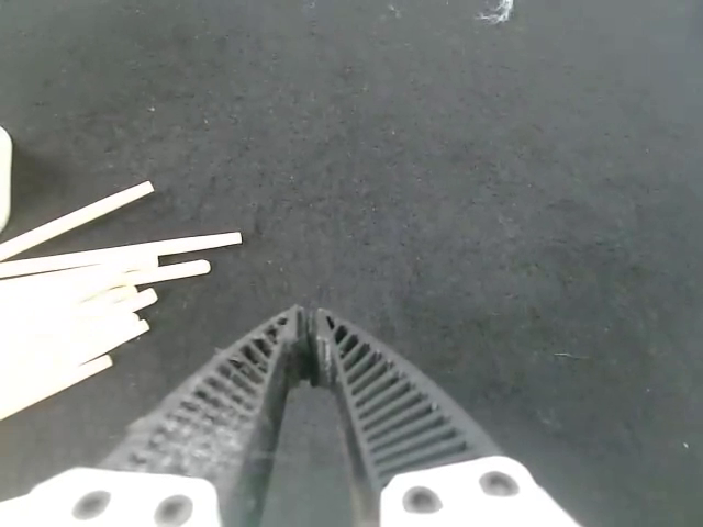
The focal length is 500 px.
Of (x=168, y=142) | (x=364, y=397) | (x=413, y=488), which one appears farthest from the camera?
(x=168, y=142)

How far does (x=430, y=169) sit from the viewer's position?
0.221 metres

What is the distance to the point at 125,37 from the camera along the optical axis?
26.4 cm

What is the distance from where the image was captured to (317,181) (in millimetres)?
220

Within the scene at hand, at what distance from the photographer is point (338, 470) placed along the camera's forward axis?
169 mm

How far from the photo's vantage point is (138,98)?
244 millimetres

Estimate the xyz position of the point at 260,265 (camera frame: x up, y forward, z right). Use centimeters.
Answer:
(-0.3, 20.3, -3.5)

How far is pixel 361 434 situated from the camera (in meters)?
0.094

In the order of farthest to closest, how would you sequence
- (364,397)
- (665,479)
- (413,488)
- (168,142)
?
1. (168,142)
2. (665,479)
3. (364,397)
4. (413,488)

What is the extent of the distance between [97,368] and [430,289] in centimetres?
12.9

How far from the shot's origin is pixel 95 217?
0.700 ft

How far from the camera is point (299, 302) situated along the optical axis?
7.70 inches

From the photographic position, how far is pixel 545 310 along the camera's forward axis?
7.52 inches

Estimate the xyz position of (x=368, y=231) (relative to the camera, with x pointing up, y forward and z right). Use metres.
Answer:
(0.011, 0.208, 0.010)

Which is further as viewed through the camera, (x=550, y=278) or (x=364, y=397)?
(x=550, y=278)

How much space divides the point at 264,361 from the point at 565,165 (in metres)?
0.168

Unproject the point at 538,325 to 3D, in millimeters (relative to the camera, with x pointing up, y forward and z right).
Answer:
(-26, 188, 73)

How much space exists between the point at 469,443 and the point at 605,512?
0.107 meters

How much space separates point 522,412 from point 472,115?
0.437 ft

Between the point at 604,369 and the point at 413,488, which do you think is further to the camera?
the point at 604,369

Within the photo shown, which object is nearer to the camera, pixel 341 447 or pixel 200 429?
pixel 200 429

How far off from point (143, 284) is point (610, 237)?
0.619ft

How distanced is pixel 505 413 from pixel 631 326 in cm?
5.9
